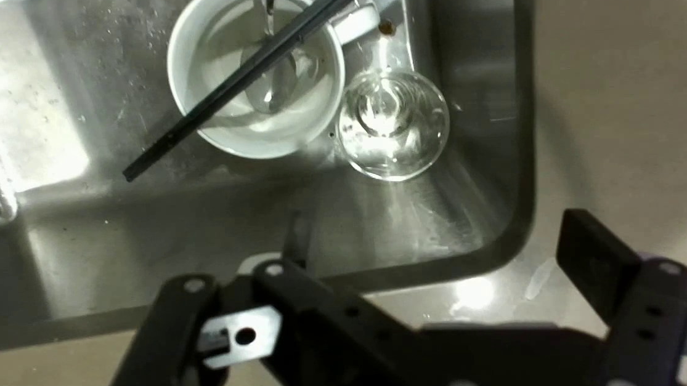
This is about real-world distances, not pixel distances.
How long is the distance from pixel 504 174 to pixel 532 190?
0.098ft

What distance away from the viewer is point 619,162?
194 mm

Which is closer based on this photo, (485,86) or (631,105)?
(631,105)

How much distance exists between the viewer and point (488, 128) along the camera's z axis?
0.25 metres

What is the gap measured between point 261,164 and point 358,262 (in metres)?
0.17

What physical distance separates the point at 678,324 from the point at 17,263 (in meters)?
0.40

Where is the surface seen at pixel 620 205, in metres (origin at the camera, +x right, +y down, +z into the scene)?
(0.126, 0.006, 0.202)

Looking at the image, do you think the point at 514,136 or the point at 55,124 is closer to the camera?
the point at 514,136

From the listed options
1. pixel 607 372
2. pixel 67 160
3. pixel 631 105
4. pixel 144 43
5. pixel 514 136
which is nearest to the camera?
pixel 607 372

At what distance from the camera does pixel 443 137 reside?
302mm

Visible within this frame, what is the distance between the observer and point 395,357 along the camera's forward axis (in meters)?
0.08

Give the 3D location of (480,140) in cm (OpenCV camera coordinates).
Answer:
(8.2, -3.2, 26.8)

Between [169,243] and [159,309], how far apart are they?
0.768 ft

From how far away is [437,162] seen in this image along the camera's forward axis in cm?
32.1

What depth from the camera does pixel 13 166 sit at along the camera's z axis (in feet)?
1.27

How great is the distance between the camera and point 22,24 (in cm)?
34.8

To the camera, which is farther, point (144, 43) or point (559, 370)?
point (144, 43)

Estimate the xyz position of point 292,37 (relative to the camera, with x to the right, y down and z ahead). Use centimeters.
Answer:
(-3.0, -9.3, 27.0)

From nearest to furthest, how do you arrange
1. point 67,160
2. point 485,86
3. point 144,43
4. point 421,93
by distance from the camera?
point 485,86 < point 421,93 < point 144,43 < point 67,160

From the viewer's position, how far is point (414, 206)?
0.30 meters

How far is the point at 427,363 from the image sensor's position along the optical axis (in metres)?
0.08

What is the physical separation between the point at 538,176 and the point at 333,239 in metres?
0.13

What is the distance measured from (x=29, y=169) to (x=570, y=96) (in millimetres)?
414
